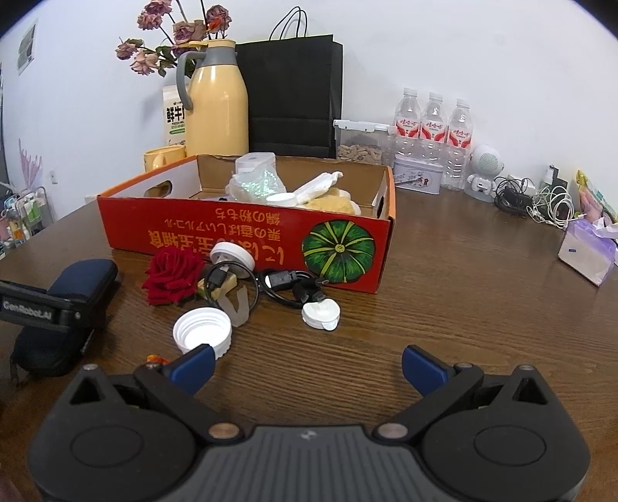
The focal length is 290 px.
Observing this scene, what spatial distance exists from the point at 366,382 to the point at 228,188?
0.805ft

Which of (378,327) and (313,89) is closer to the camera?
(378,327)

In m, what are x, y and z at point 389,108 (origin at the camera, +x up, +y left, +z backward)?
(0.418, -0.197, -0.598)

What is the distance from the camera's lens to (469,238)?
14.71 inches

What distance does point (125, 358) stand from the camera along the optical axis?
6.85 inches

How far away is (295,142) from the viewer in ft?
1.98

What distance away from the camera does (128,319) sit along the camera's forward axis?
0.21 m

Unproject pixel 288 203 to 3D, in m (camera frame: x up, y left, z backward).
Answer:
(0.073, 0.021, -0.272)

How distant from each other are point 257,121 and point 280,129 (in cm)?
6.5

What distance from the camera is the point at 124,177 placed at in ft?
3.10

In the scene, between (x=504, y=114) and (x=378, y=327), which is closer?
(x=378, y=327)

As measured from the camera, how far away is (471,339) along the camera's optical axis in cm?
20.5

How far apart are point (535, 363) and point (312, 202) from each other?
256 millimetres

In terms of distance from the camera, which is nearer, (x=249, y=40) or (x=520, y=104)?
(x=520, y=104)

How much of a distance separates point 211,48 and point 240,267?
1.685ft

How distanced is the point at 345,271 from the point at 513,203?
0.57m

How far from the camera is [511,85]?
450mm

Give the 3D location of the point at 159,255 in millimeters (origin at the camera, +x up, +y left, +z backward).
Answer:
(20, 133, -230)

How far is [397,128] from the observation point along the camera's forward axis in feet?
1.89

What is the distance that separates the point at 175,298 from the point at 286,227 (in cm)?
10.8

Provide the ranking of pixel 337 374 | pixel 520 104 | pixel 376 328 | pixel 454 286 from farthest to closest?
pixel 520 104
pixel 454 286
pixel 376 328
pixel 337 374

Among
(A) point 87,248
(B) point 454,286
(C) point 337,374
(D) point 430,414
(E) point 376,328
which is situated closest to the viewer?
(D) point 430,414

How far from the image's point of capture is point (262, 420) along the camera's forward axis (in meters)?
0.15
